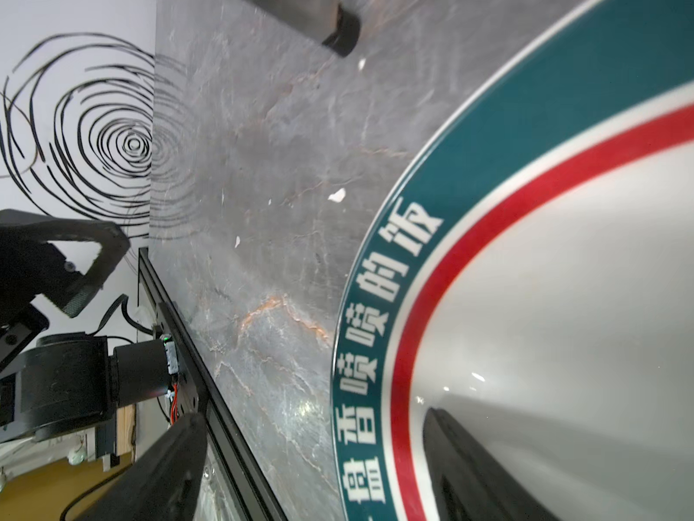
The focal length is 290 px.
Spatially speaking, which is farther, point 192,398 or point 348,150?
point 192,398

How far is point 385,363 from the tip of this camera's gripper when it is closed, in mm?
32

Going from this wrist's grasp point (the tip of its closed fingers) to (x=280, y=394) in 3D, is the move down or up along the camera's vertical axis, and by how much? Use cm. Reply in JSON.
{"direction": "down", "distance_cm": 3.0}

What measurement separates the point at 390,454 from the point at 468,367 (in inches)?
1.69

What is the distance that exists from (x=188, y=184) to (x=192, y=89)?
94mm

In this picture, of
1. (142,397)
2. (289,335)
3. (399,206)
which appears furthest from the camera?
(142,397)

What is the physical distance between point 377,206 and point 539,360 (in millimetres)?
73

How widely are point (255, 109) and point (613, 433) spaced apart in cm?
22.2

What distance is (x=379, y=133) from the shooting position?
0.123 meters

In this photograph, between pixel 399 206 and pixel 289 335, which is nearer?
pixel 399 206

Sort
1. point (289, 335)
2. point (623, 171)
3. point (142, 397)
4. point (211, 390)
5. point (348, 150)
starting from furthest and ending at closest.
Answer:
1. point (142, 397)
2. point (211, 390)
3. point (289, 335)
4. point (348, 150)
5. point (623, 171)

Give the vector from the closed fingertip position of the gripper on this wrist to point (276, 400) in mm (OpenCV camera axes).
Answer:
(-35, 36, 93)

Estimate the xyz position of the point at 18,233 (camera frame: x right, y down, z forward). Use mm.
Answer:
(-172, -13, 132)

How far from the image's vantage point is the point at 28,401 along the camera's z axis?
0.222m

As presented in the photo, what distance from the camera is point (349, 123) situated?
135 mm

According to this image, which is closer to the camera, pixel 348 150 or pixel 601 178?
pixel 601 178

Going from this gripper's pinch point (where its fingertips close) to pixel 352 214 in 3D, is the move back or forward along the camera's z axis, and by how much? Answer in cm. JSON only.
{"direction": "forward", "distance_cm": 4.1}

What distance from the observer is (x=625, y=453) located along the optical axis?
0.250ft

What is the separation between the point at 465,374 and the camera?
3.84 inches

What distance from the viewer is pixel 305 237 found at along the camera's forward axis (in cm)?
16.0

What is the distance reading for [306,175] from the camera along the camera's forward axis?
158mm

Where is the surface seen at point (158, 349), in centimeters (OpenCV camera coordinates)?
(-22.2, 9.7, 31.7)

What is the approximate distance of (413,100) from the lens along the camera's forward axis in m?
0.111

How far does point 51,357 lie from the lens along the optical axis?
0.239 metres

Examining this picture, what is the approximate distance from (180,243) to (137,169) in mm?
279

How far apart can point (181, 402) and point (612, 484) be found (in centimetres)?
35.7

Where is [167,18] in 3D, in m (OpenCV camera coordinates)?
(-0.240, -0.303, 0.360)
